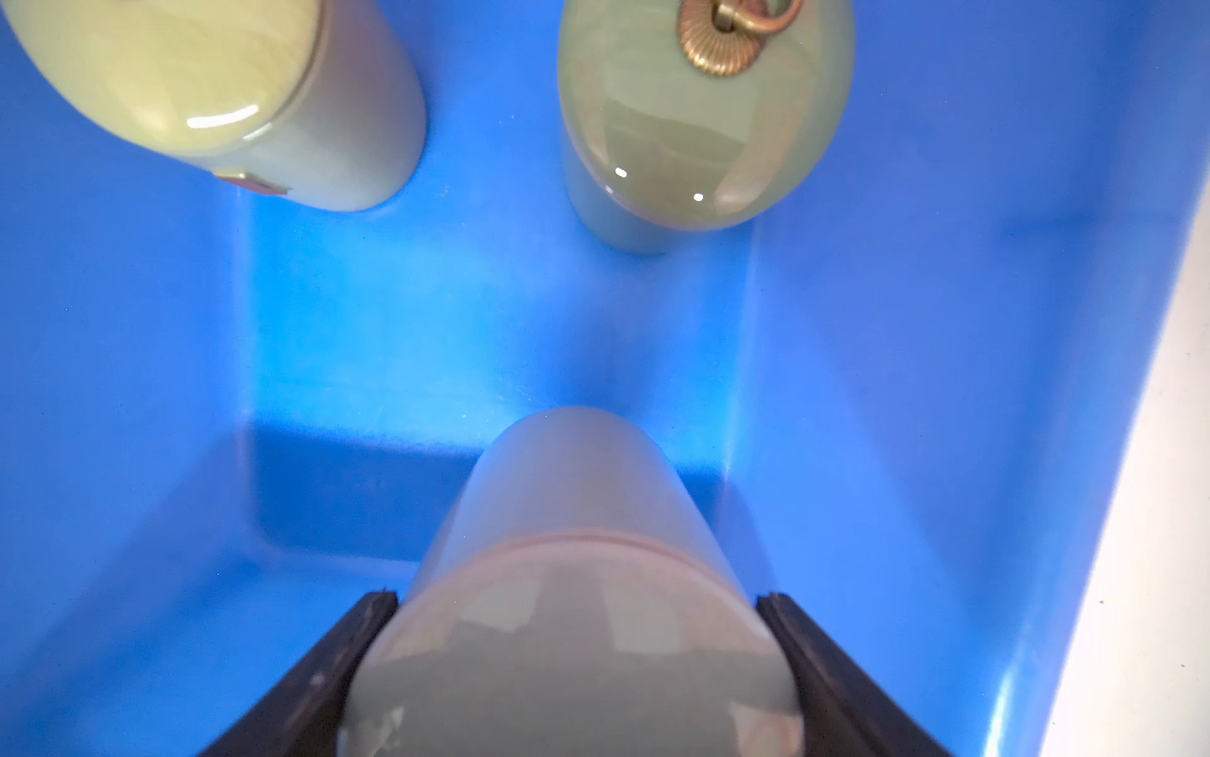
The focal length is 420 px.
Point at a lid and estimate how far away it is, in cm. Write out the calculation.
Position in the image: (581, 645)
Endpoints: (372, 645), (777, 645)
Span in the image = 777 - 372 = 405 px
Physical span ≈ 6.7 cm
Distance = focal length * physical span / span in the image = 420 * 6.7 / 405 = 6.9 cm
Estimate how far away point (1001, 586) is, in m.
0.099
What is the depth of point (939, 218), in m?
0.114
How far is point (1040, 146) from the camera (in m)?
0.093
